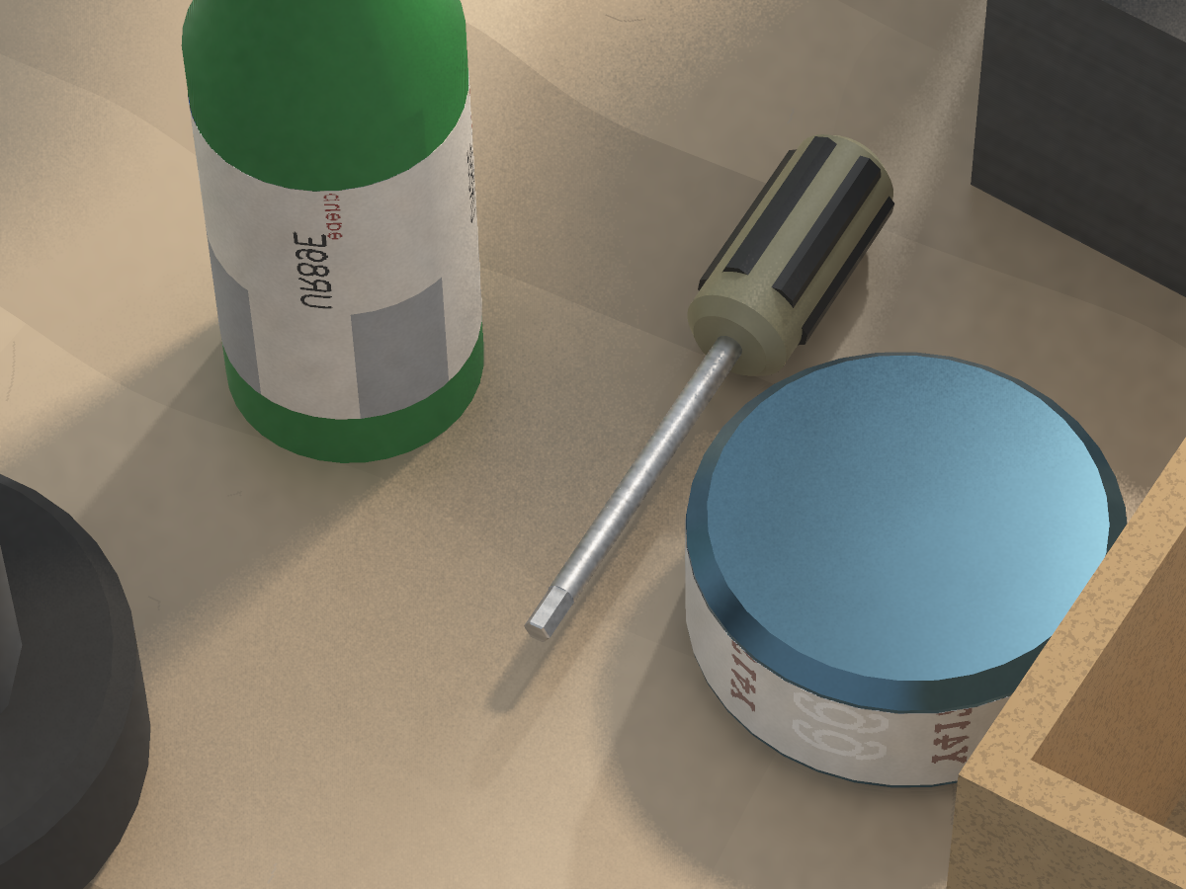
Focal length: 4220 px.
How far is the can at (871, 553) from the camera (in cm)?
83.8
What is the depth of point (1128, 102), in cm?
85.1
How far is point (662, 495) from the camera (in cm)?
85.4
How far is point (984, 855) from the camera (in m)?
0.686
